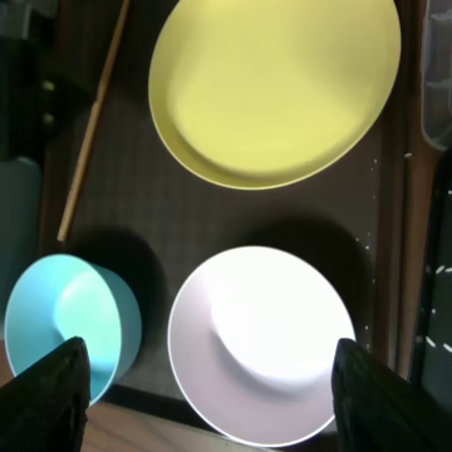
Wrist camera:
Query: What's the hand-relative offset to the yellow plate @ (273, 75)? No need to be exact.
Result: right by 0.05 m, up by 0.05 m, forward by 0.25 m
